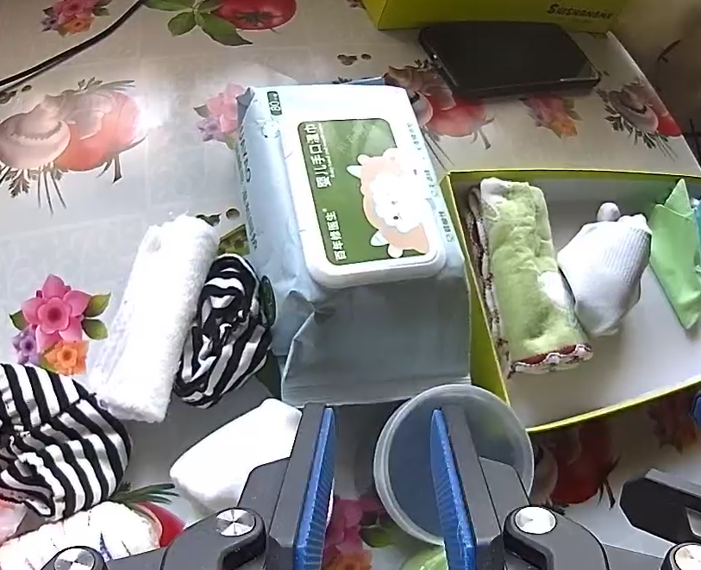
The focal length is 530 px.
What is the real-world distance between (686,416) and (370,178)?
0.279 m

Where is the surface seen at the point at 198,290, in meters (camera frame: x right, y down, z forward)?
(-0.074, 0.002, 0.250)

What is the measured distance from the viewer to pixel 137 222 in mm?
283

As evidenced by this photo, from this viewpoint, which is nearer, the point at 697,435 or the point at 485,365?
the point at 485,365

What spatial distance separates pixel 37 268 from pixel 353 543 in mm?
224

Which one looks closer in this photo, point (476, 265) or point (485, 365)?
point (485, 365)

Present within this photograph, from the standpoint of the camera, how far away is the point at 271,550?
0.252 ft

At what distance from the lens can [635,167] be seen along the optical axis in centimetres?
39.8

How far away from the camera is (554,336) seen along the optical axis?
0.270 m

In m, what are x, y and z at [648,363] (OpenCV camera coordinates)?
(0.203, 0.054, 0.318)

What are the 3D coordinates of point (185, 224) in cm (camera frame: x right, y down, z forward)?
(-8.3, -3.0, 25.6)

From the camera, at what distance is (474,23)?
40.6 cm

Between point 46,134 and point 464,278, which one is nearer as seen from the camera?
point 464,278

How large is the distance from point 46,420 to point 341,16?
0.353 meters

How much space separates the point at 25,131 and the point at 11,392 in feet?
0.588

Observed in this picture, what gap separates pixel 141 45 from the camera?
334 mm

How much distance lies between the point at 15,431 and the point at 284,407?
129 millimetres

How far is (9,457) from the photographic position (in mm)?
199

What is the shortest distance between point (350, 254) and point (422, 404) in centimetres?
7.0

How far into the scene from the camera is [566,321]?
275mm

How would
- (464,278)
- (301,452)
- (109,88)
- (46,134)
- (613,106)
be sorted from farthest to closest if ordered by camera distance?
(613,106) > (109,88) > (46,134) > (464,278) > (301,452)

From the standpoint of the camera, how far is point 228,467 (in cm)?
20.4

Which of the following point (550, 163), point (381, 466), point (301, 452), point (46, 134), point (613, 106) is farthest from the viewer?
point (613, 106)
